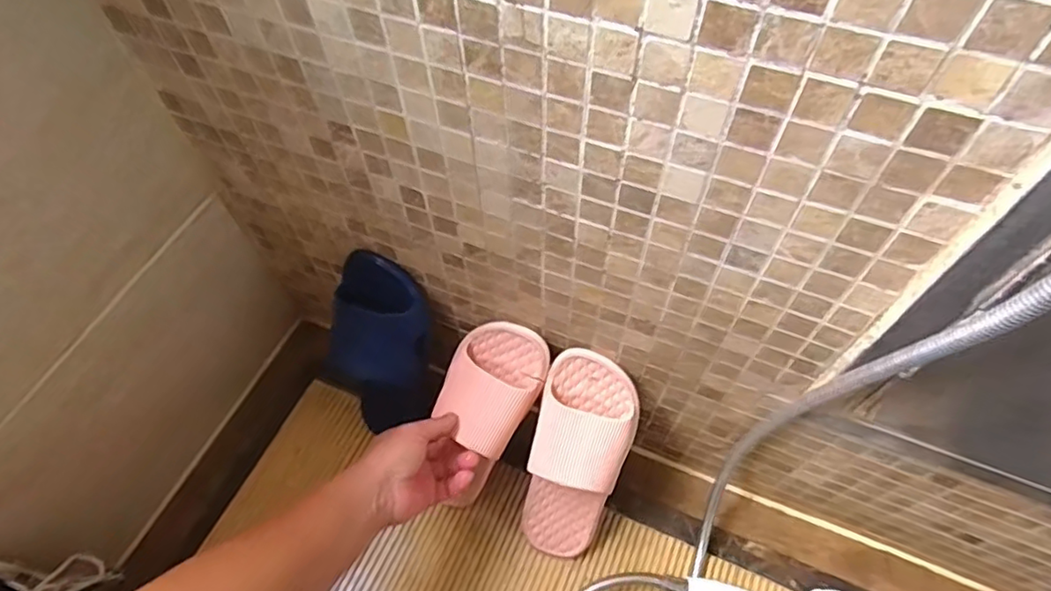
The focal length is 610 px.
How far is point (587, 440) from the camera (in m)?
0.633
